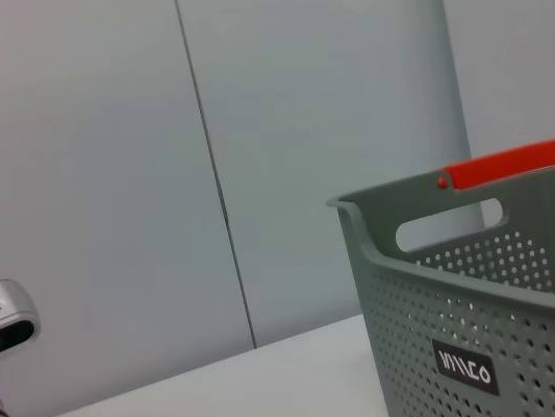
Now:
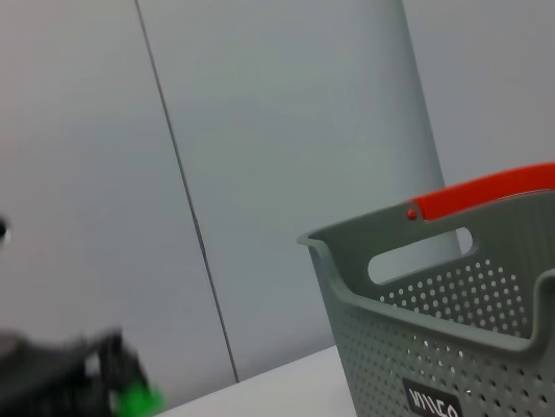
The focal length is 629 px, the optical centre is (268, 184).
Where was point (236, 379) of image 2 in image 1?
[255, 346]
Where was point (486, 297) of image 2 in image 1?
[514, 270]
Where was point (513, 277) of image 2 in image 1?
[542, 251]
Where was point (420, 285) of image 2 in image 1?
[447, 254]
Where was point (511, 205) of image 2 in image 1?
[544, 177]
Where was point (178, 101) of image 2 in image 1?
[206, 66]
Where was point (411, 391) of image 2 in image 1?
[441, 353]
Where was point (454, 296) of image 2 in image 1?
[481, 267]
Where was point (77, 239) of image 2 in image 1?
[102, 200]
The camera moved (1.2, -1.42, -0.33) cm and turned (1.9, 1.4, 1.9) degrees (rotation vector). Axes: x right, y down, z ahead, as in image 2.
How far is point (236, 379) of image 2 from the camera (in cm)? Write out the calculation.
In image 1: (255, 346)
Lens distortion: small
Corrected for the turn = (255, 346) rotated by (-1.9, -1.4, -1.9) degrees = (245, 369)
Shift in y = 369 - 379 = -10 px
Pixels from centre = 369 - 184 = 185 px
Depth = (focal length * move down - pixels from centre * move ahead) / shift = (629 * (-1.42) - 185 * (-0.33)) / (-10) = (-893.18 - (-61.05)) / (-10) = -832.13 / (-10) = 83.2 cm
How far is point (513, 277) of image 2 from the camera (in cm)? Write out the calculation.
In image 1: (542, 251)
Lens distortion: small
Corrected for the turn = (542, 251) rotated by (-1.9, -1.4, -1.9) degrees = (527, 263)
Shift in x = 527 - 513 = 14 px
Pixels from centre = 527 - 268 = 259 px
Depth = (focal length * move right - pixels from centre * move ahead) / shift = (629 * 1.2 - 259 * (-0.33)) / 14 = (754.8 - (-85.47)) / 14 = 840.27 / 14 = 60.0 cm
